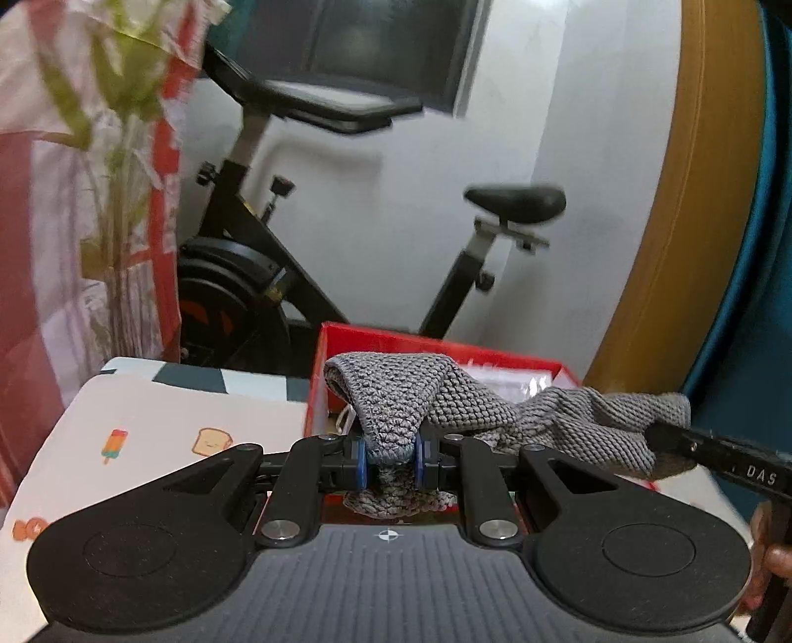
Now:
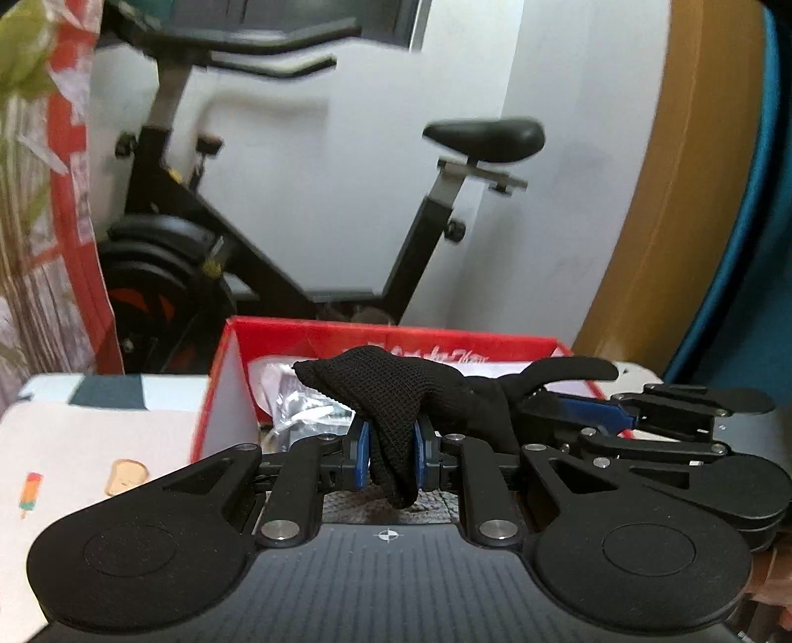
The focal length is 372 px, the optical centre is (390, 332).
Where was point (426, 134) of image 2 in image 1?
[466, 196]
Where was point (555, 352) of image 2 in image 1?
[560, 372]
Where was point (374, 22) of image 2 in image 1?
[424, 87]
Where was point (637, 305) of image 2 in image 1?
[637, 351]
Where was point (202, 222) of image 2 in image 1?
[267, 252]
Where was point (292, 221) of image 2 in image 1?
[341, 262]
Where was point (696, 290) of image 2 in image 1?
[694, 339]
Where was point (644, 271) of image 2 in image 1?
[643, 321]
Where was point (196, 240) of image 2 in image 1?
[262, 267]
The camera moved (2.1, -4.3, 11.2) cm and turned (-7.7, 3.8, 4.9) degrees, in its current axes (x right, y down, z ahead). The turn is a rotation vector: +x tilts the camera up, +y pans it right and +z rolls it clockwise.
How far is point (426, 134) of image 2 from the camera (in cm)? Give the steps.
Same point in image 1: (466, 196)
Lens distortion: too large to triangulate
Depth by eye: about 65.1 cm
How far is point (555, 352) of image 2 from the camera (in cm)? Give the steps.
Same point in image 1: (560, 372)
Lens distortion: too large to triangulate
Depth by eye: about 34.1 cm
